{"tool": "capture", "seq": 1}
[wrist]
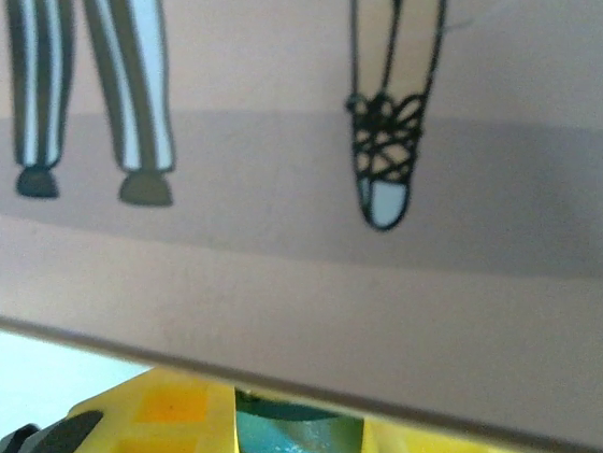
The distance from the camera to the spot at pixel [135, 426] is 0.068 m.
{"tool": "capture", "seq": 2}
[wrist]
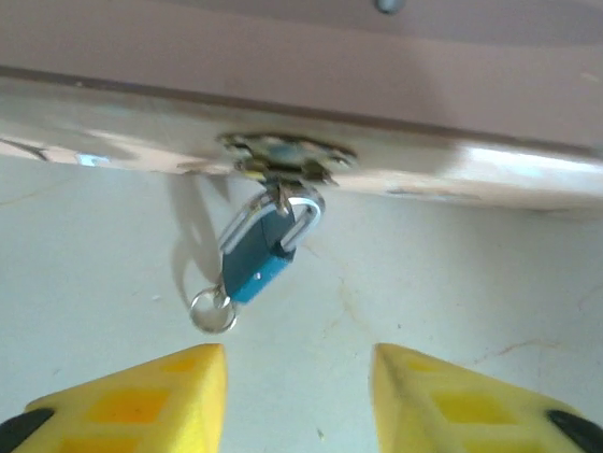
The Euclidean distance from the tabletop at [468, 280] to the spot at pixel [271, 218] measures 0.082 m.
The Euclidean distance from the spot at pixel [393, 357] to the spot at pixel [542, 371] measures 0.095 m.
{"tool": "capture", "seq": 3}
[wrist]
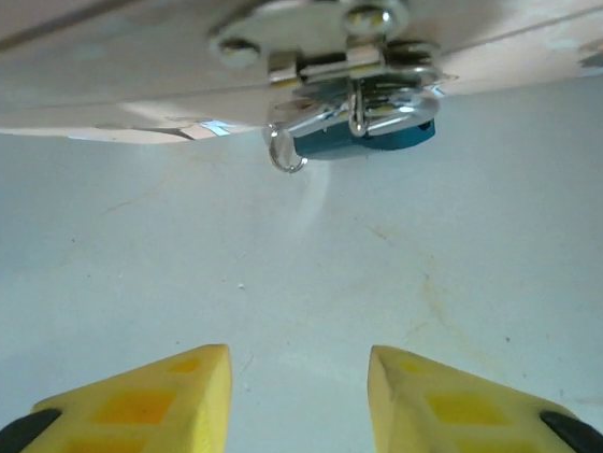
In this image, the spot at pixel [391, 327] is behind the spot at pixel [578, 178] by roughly 0.025 m.
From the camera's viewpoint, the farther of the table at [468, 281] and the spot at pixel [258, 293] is the spot at pixel [258, 293].
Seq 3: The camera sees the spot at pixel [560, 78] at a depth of 0.094 m.
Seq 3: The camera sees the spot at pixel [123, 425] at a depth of 0.062 m.
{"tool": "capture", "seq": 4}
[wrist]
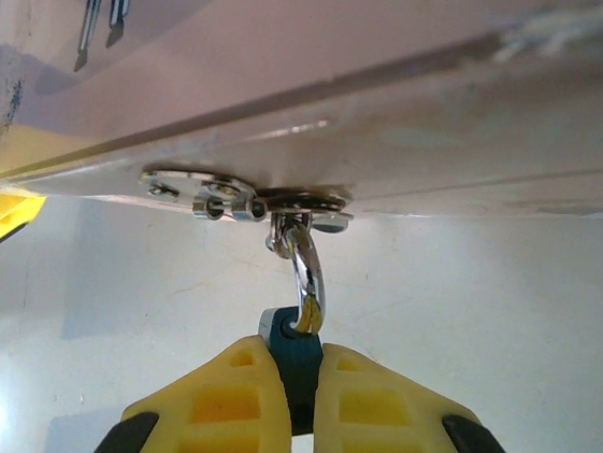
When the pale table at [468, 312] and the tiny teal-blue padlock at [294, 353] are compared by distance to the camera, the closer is the tiny teal-blue padlock.
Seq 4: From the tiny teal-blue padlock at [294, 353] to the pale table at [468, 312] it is 0.050 m.
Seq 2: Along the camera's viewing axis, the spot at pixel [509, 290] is 0.150 m out.
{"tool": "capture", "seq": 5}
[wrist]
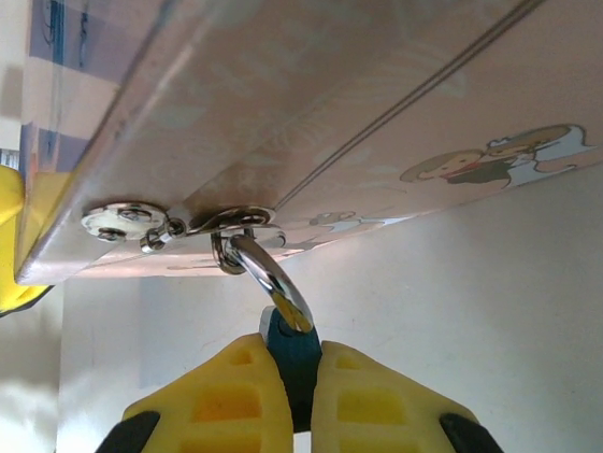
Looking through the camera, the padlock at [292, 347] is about 0.083 m away.
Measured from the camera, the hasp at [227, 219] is 0.079 m away.
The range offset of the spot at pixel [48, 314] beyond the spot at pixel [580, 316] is 0.538 m.
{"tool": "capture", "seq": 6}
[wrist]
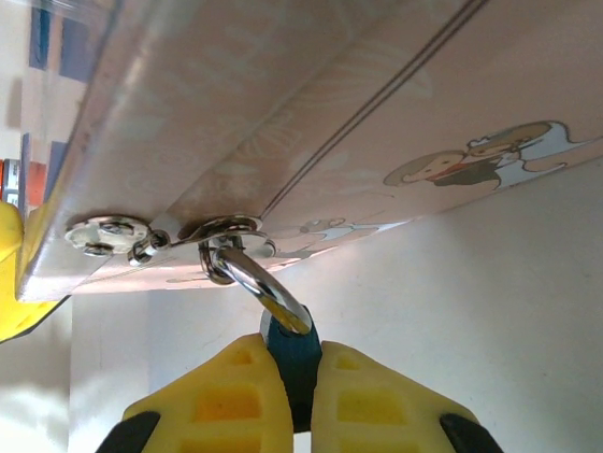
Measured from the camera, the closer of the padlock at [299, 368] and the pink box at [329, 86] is the pink box.
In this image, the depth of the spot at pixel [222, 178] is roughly 0.062 m.
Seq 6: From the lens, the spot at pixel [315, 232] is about 0.111 m away.
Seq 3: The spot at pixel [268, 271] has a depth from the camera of 0.140 m.
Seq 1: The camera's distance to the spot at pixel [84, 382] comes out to 0.193 m.
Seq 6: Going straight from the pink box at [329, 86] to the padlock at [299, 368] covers 0.059 m.
